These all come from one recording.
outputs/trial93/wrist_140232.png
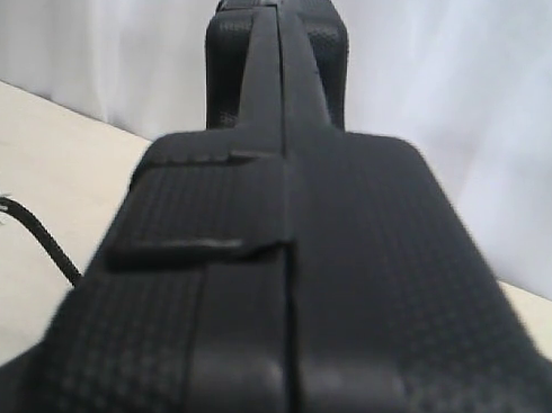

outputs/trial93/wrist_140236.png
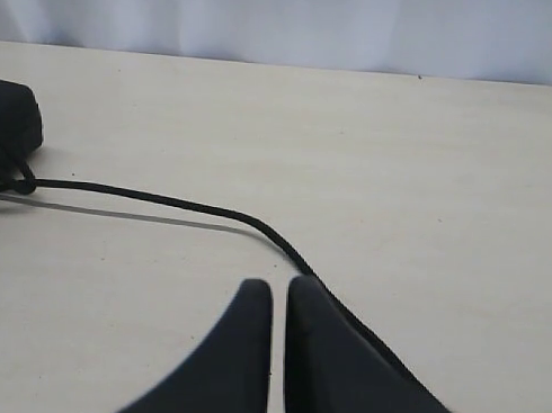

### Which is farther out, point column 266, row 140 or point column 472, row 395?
point column 266, row 140

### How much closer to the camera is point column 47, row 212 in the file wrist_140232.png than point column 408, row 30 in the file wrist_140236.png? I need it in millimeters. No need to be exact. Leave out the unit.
231

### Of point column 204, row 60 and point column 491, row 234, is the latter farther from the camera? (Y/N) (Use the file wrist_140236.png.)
N

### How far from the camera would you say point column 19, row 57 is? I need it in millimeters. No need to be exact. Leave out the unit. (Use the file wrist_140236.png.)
669

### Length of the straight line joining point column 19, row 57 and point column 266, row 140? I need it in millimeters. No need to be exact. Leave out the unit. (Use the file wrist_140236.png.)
345

